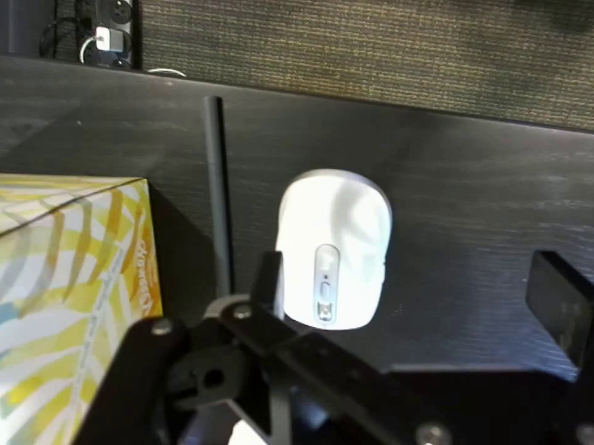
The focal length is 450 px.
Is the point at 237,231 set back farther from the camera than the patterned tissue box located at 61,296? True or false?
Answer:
true
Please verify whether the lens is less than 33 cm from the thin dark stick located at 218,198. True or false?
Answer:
true
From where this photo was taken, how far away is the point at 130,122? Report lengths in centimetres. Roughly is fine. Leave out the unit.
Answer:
26
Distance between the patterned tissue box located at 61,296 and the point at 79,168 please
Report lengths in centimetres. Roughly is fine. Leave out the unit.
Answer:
11
